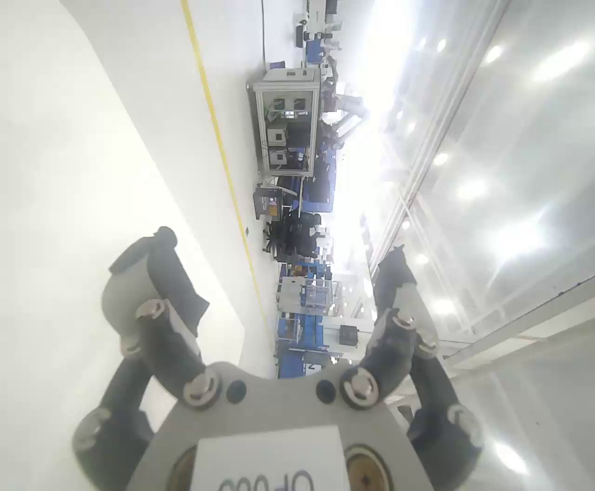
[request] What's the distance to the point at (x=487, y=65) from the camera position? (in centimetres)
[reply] 370.6 centimetres
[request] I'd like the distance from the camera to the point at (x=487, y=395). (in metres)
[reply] 3.859 metres
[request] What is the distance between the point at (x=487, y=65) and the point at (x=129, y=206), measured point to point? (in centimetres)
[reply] 599.0 centimetres
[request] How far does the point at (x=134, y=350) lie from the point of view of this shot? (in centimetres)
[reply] 8.3 centimetres
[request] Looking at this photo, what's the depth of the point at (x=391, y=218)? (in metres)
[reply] 6.174 metres
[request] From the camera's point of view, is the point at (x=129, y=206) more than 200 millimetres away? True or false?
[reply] true
